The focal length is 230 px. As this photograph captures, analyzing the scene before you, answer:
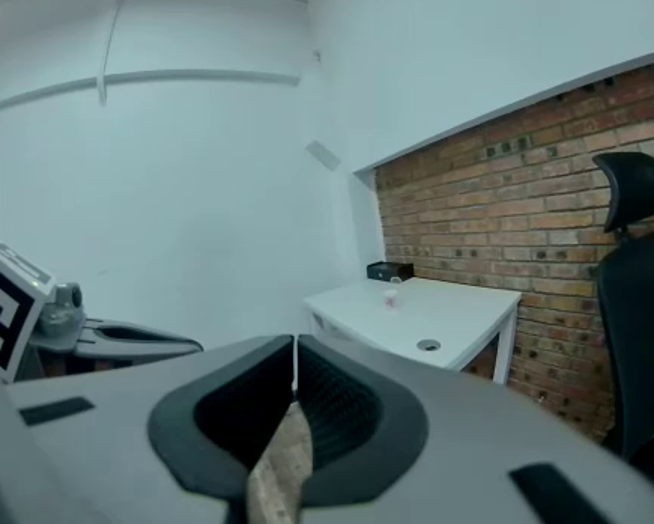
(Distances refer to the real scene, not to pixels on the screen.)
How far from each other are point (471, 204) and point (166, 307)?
1551 millimetres

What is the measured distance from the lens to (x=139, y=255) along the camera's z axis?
36.53 inches

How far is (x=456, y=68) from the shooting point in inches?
24.22

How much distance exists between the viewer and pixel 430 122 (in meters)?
0.801

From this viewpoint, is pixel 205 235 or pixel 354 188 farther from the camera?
pixel 354 188

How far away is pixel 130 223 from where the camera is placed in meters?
0.889

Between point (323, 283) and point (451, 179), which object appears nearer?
point (451, 179)

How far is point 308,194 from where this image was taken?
135.0cm

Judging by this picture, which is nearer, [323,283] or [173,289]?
[173,289]

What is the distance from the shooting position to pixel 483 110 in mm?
611

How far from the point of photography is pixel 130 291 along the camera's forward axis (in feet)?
3.017

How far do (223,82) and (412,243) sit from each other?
4.851 ft

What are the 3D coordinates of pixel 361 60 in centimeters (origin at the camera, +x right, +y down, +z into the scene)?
(22.1, -109.1, 96.5)

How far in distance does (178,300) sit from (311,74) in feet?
5.392

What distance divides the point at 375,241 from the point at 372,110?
2.537 ft

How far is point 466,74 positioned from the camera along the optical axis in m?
0.595

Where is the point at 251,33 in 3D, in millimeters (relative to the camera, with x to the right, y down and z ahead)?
(-463, -1485, 993)

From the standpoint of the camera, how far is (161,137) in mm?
904

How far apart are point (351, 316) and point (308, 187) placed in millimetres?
836

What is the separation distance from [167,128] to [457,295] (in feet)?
5.376

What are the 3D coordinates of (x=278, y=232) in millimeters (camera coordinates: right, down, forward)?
(-277, -167, 1275)
